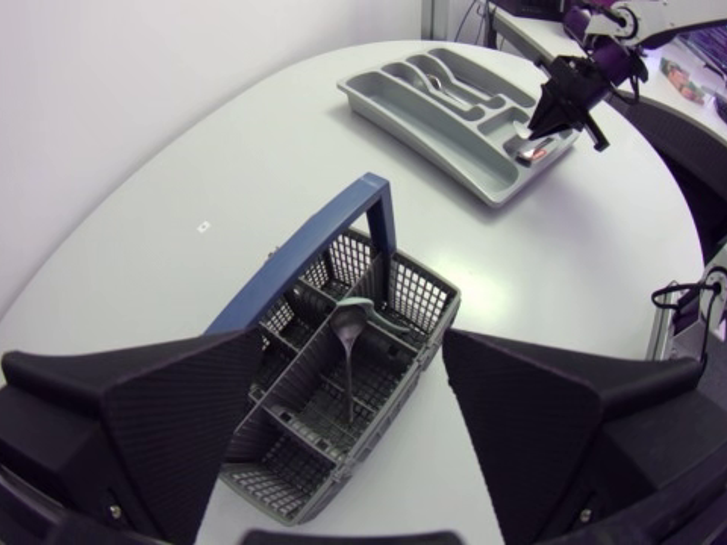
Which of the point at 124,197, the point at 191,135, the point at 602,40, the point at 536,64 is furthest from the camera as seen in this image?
the point at 191,135

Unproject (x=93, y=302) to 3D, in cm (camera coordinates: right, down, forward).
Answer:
(-41.3, 5.4, 40.7)

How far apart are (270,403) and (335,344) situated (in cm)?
8.1

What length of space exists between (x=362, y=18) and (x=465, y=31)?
61.2cm

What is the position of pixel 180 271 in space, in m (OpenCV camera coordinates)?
(-0.251, 0.002, 0.427)

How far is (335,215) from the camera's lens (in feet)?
0.604

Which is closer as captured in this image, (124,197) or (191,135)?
(124,197)

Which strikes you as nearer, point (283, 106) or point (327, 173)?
point (327, 173)

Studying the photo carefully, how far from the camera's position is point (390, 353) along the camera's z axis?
278mm

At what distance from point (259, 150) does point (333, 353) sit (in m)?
0.395

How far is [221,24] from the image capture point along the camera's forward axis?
527mm

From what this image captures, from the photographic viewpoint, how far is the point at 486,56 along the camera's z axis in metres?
0.697

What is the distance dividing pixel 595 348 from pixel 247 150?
1.991 ft

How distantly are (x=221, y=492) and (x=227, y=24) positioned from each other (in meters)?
0.802

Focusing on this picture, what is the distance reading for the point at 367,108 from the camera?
1.740ft

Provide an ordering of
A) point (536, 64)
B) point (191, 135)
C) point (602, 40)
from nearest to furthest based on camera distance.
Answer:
1. point (602, 40)
2. point (536, 64)
3. point (191, 135)

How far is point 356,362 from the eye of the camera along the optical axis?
1.112ft

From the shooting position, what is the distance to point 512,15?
898 millimetres

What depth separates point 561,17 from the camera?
0.881 m

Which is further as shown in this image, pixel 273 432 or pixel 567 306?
pixel 567 306

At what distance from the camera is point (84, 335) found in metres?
0.378

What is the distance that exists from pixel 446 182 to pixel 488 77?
302 millimetres

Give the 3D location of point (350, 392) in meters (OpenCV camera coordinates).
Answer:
(-0.011, 0.109, 0.297)
